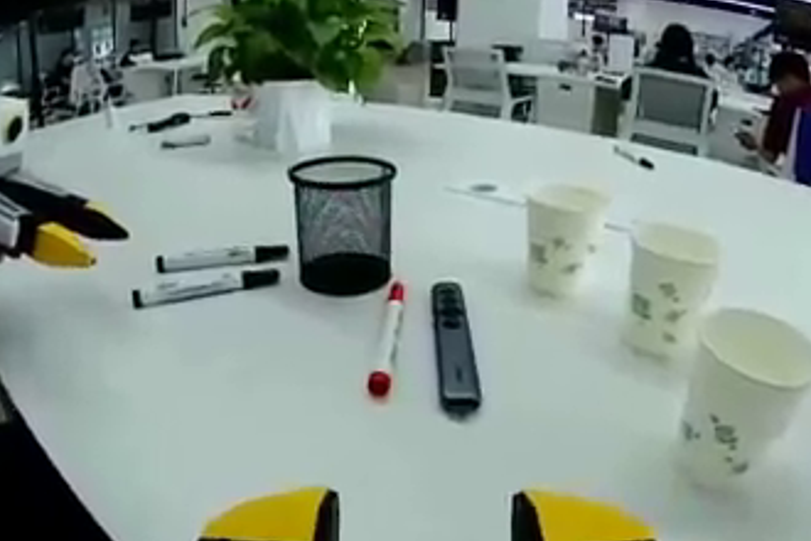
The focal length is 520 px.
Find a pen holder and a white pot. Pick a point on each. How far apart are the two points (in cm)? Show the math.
Pen holder: at (337, 190), depth ≈ 38.8 cm
White pot: at (288, 109), depth ≈ 87.2 cm
Offset in the image plane ≈ 26.4 cm
Depth offset = 87.2 − 38.8 = 48.4 cm
Straight-line distance = √(offset in the image plane² + depth offset²) = √(26.4² + 48.4²) = 55.1 cm
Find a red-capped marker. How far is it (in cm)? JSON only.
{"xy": [382, 372], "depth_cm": 31.4}
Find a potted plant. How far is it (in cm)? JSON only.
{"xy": [288, 40], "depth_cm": 78.5}
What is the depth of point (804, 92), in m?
1.834
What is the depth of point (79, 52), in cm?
528.2
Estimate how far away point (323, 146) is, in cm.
94.8
